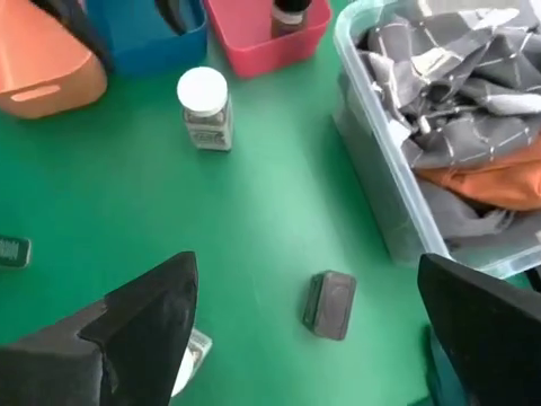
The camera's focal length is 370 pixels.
[request] Question for the scene: gripper goes 30cm ahead in its facing direction — is the small dark boxy tin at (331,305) still beyond it? Yes or no?
[reply] No.
[request] Along the approach direction, how far must the gripper still advance to reach the glossy pink plastic tray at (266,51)? Report lengths in centimeters. Round it.
[reply] 36cm.
[request] I'm trying to aim at the glossy pink plastic tray — tell me the sideways and up/down shift. Report lengths in centimeters. Round it.
[reply] Left by 2cm and up by 7cm.
